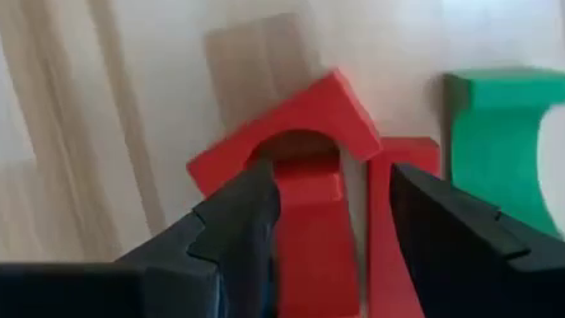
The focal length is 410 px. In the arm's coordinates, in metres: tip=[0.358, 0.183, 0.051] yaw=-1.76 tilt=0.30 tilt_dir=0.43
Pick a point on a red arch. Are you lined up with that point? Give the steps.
Red arch: pixel (320, 110)
Where the gripper would land: (340, 154)
Gap right in the image ≈ -0.007 m
Gap up in the image ≈ 0.015 m
Image right, in the arm's axes = (cos(yaw), sin(yaw)) = (cos(-1.76), sin(-1.76)) = (-0.188, -0.982)
Image up, in the arm's axes = (-sin(yaw), cos(yaw)) = (0.982, -0.188)
Move = gap right × image right + gap up × image up = -0.007 × (-0.188, -0.982) + 0.015 × (0.982, -0.188) = (0.016, 0.004) m
Goal = tip + move = (0.358, 0.183) + (0.016, 0.004) = (0.374, 0.187) m
Distance to move = √(0.016² + 0.004²) = 0.016 m
Lined up (within 0.02 m)? 0.016 < 0.02, so yes
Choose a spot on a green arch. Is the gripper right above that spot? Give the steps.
Green arch: pixel (504, 148)
Where the gripper would land: (340, 154)
Gap right in the image ≈ 0.051 m
Gap up in the image ≈ 0.003 m
Image right, in the arm's axes = (cos(yaw), sin(yaw)) = (cos(-1.76), sin(-1.76)) = (-0.188, -0.982)
Image up, in the arm's axes = (-sin(yaw), cos(yaw)) = (0.982, -0.188)
Move = gap right × image right + gap up × image up = 0.051 × (-0.188, -0.982) + 0.003 × (0.982, -0.188) = (-0.007, -0.051) m
Goal = tip + move = (0.358, 0.183) + (-0.007, -0.051) = (0.351, 0.132) m
Distance to move = √((-0.007)² + (-0.051)²) = 0.051 m
Lined up (within 0.02 m)? 0.051 ≥ 0.02, so no
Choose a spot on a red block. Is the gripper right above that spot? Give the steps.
Red block: pixel (312, 219)
Where the gripper would land: (340, 154)
Gap right in the image ≈ -0.009 m
Gap up in the image ≈ -0.022 m
Image right, in the arm's axes = (cos(yaw), sin(yaw)) = (cos(-1.76), sin(-1.76)) = (-0.188, -0.982)
Image up, in the arm's axes = (-sin(yaw), cos(yaw)) = (0.982, -0.188)
Move = gap right × image right + gap up × image up = -0.009 × (-0.188, -0.982) + (-0.022) × (0.982, -0.188) = (-0.020, 0.013) m
Goal = tip + move = (0.358, 0.183) + (-0.020, 0.013) = (0.338, 0.196) m
Distance to move = √((-0.020)² + 0.013²) = 0.024 m
Lined up (within 0.02 m)? 0.024 ≥ 0.02, so no
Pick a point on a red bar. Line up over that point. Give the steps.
Red bar: pixel (386, 242)
Where the gripper would land: (340, 154)
Gap right in the image ≈ 0.016 m
Gap up in the image ≈ -0.034 m
Image right, in the arm's axes = (cos(yaw), sin(yaw)) = (cos(-1.76), sin(-1.76)) = (-0.188, -0.982)
Image up, in the arm's axes = (-sin(yaw), cos(yaw)) = (0.982, -0.188)
Move = gap right × image right + gap up × image up = 0.016 × (-0.188, -0.982) + (-0.034) × (0.982, -0.188) = (-0.036, -0.009) m
Goal = tip + move = (0.358, 0.183) + (-0.036, -0.009) = (0.322, 0.174) m
Distance to move = √((-0.036)² + (-0.009)²) = 0.037 m
Lined up to begin with (within 0.02 m)? 0.037 ≥ 0.02, so no
